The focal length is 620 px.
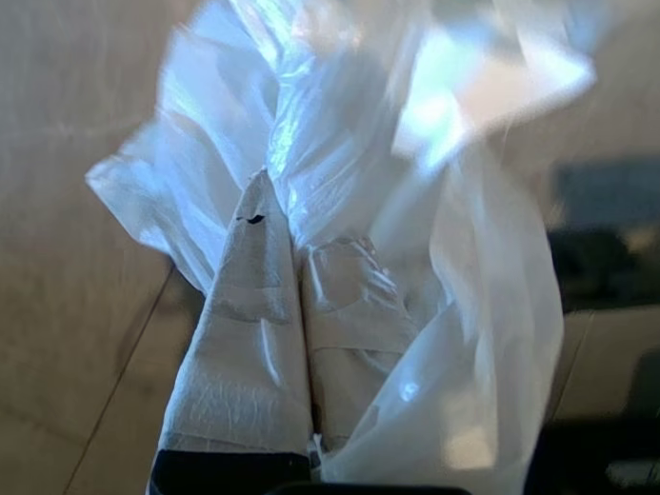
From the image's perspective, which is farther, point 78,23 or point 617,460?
point 78,23

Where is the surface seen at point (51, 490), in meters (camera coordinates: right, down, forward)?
(-0.372, 0.327, 0.785)

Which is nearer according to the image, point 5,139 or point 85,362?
point 5,139

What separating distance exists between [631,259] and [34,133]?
2.103 feet

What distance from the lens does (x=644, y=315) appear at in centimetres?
52.1

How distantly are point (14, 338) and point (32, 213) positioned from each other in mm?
165

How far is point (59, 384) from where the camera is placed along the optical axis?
74.7cm

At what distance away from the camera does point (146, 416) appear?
77.0 centimetres

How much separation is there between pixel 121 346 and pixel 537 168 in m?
0.539

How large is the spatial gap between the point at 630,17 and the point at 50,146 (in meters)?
0.660

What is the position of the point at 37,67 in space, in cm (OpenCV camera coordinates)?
(-32.9, -20.3, 64.2)

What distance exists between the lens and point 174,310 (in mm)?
739

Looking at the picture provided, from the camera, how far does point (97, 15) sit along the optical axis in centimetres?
63.7

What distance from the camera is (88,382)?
2.461 feet

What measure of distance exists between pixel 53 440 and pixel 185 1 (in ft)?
1.882

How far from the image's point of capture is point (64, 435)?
0.766 m

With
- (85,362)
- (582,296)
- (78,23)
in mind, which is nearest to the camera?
(582,296)

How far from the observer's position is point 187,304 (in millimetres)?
739

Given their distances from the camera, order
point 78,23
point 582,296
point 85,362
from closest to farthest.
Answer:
point 582,296
point 78,23
point 85,362

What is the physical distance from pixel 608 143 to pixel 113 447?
704 millimetres

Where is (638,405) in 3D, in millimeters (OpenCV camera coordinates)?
(246, 128, 552)

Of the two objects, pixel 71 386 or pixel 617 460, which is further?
pixel 71 386

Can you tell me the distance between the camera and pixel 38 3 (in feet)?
2.049
